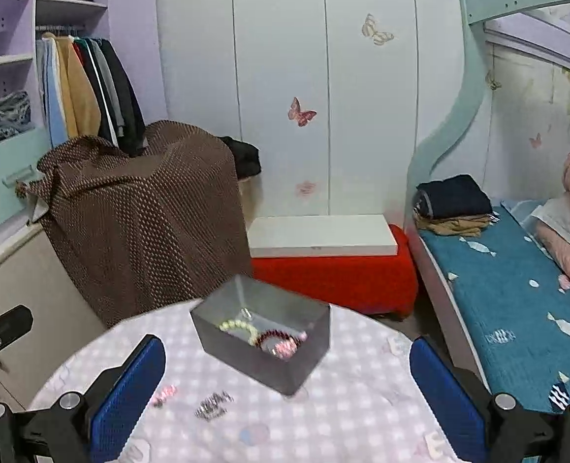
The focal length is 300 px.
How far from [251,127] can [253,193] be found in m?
0.323

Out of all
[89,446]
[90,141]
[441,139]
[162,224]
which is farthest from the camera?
[441,139]

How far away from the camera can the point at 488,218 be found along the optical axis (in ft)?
3.580

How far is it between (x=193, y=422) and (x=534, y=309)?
0.976 metres

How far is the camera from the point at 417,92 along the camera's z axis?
115.4 centimetres

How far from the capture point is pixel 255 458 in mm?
232

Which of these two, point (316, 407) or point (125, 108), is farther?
point (125, 108)

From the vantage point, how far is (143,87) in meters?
1.186

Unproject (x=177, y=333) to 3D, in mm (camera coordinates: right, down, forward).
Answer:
(-156, 144, 401)

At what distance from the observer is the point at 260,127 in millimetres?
1319

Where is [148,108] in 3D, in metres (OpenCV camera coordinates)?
(-0.633, -0.584, 1.235)

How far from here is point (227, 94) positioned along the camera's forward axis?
4.123 feet

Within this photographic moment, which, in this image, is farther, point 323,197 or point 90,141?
point 323,197

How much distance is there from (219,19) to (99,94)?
60.5 centimetres

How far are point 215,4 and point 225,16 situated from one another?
3.23 inches

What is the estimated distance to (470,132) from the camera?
1184 mm

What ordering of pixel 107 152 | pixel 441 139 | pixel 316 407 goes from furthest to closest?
pixel 441 139, pixel 107 152, pixel 316 407

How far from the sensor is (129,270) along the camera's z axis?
0.767m

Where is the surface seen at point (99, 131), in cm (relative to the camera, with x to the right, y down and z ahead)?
(-71.9, -40.1, 98.2)

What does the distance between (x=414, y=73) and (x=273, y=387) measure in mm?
1326

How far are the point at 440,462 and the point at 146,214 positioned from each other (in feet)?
2.395

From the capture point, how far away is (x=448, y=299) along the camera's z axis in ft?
2.811

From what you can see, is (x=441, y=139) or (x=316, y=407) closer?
(x=316, y=407)
